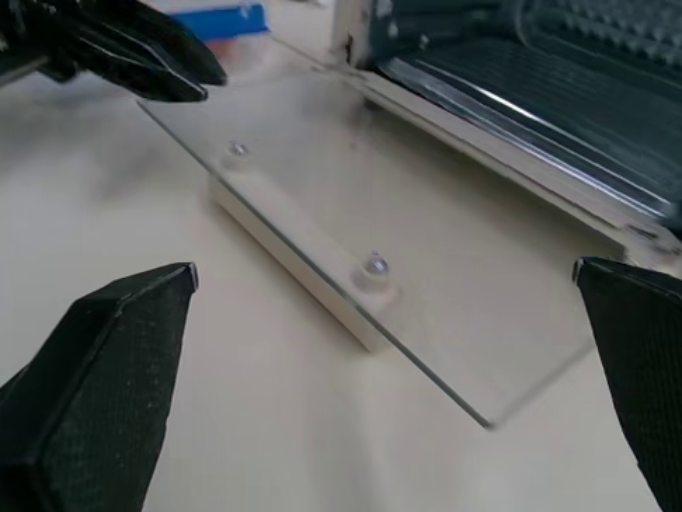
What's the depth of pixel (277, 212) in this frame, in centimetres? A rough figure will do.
Approximately 25 centimetres.
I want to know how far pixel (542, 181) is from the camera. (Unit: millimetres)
282 millimetres or so.
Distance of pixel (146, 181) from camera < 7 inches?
No
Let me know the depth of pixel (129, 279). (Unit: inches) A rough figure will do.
I'd estimate 3 inches.
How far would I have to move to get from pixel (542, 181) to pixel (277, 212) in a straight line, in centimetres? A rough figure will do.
Approximately 14 centimetres.
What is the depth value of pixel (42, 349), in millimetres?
69 millimetres.
